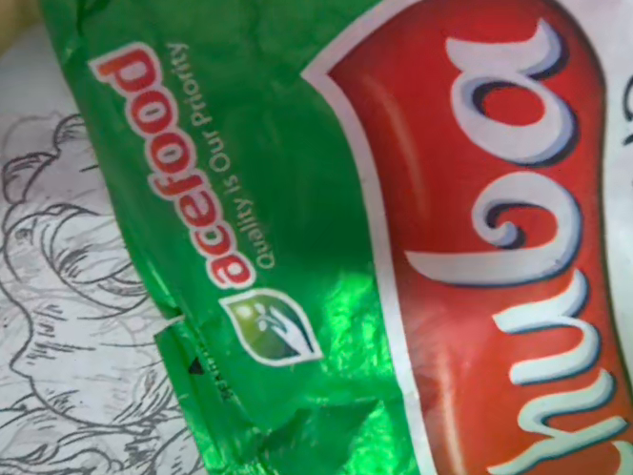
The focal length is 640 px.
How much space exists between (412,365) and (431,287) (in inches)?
0.60

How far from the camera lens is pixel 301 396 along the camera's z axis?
0.418 ft

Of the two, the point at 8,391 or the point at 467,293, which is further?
the point at 8,391

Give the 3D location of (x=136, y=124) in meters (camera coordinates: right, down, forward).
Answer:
(-0.029, -0.018, 0.109)

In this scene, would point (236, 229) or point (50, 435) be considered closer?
point (236, 229)

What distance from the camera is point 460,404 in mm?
131

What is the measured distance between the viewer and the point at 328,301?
0.392 ft

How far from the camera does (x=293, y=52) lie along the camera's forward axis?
10.7 centimetres

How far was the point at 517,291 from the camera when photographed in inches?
4.89

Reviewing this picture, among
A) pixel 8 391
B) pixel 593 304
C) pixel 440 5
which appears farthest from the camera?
pixel 8 391

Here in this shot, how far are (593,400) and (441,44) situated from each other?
0.261 feet

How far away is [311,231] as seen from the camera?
0.377 feet

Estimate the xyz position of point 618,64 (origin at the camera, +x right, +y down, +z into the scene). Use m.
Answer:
(0.056, -0.030, 0.111)

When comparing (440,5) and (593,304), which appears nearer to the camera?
(440,5)

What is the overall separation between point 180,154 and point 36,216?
0.043m

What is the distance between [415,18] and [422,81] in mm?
10

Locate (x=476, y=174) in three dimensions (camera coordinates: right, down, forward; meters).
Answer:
(0.030, -0.011, 0.115)

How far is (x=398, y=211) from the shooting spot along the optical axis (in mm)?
116

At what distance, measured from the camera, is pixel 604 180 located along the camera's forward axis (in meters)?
0.118

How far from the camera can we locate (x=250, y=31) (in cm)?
10.6

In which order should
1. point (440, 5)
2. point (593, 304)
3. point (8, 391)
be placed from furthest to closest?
point (8, 391)
point (593, 304)
point (440, 5)

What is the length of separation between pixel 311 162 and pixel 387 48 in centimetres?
2.3

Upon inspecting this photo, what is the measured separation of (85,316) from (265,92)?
6.4 centimetres
